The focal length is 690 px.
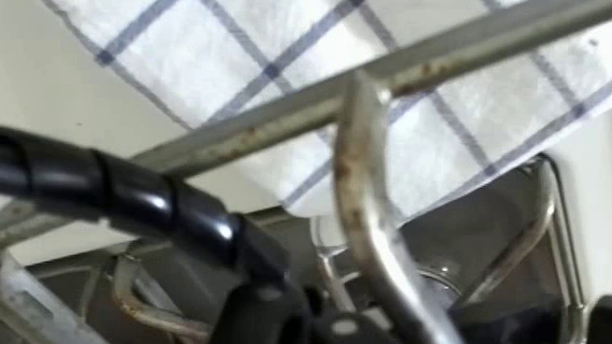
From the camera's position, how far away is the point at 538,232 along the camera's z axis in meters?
0.332

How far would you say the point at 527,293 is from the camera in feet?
1.186

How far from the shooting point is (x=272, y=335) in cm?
11.5

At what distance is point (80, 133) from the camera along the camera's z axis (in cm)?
33.4

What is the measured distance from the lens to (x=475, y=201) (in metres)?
0.331

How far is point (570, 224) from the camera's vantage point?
0.335 m

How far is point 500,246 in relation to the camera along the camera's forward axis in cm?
34.8

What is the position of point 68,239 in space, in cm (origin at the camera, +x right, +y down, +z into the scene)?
(-11.8, 3.5, 37.2)

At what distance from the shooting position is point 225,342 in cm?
11.4

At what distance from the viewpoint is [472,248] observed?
1.148 ft
